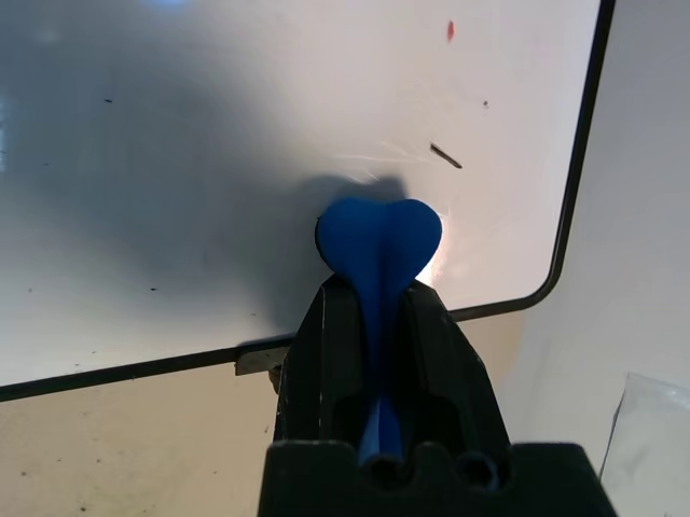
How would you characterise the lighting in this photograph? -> Uneven, with shadows and glare
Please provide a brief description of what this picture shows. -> A black gripper with a blue part between its jaws is positioned over a glossy white board with a dark rim.
From this vantage point, how far off is the surface at (334, 194), in centimetres? Answer in a sentence. -> I'd estimate 13.1 cm.
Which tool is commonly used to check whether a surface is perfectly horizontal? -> A spirit level
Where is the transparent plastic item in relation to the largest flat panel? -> It is beside the panel, to its lower right.
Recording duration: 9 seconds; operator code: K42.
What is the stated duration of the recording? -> The stated duration of the recording is 9 seconds.
